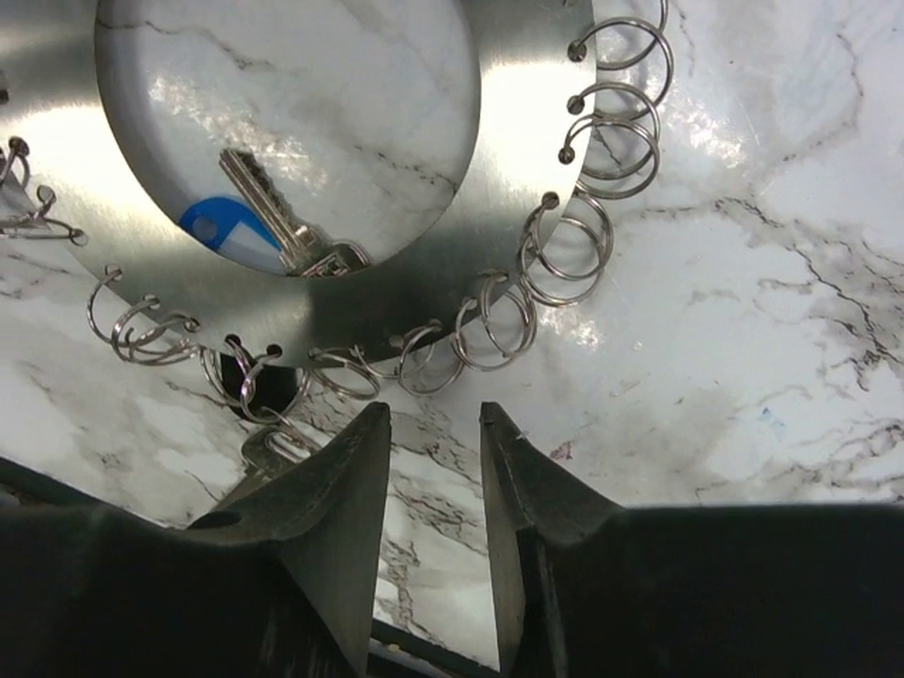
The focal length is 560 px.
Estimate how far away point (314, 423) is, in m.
0.178
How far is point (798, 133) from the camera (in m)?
0.136
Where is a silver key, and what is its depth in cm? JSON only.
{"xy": [308, 254], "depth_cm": 14.9}
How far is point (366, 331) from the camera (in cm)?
15.3
